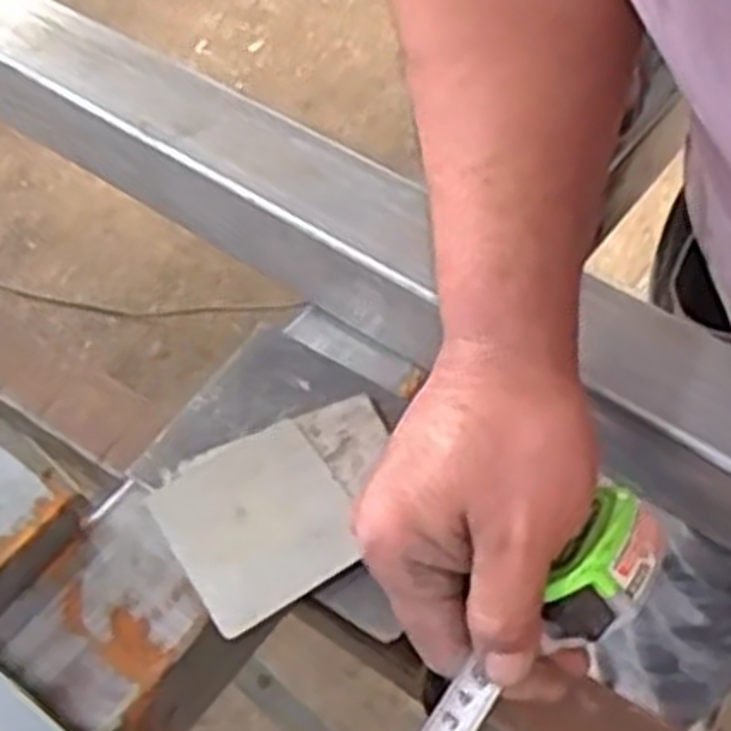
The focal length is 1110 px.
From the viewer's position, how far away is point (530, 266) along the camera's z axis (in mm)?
405

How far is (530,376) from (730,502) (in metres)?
0.130

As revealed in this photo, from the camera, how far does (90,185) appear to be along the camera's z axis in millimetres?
1622

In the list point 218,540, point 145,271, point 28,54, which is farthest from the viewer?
point 145,271

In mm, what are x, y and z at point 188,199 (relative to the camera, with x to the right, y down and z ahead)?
(-97, -91, 601)

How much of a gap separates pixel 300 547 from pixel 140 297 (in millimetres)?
1087

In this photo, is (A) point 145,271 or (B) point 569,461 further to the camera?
(A) point 145,271

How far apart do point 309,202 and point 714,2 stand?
26.3 cm

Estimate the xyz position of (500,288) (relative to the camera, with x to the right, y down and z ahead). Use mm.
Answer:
(49, -28, 403)

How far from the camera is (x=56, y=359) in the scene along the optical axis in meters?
0.660

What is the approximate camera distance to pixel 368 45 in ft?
5.919

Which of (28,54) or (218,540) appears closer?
(218,540)

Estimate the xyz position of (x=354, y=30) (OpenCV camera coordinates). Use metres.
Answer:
(-0.019, -0.561, 1.819)

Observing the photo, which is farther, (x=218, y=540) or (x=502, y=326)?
(x=218, y=540)

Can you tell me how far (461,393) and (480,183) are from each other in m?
0.078

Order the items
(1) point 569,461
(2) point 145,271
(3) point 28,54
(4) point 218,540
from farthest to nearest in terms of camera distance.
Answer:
(2) point 145,271, (3) point 28,54, (4) point 218,540, (1) point 569,461

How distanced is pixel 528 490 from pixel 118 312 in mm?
1197

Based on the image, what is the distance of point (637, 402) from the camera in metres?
0.487

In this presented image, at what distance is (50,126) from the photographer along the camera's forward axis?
65.0cm

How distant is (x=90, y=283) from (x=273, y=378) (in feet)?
3.424

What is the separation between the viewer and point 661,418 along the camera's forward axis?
19.01 inches

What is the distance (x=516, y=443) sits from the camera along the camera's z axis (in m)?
0.392

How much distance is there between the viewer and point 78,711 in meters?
0.460
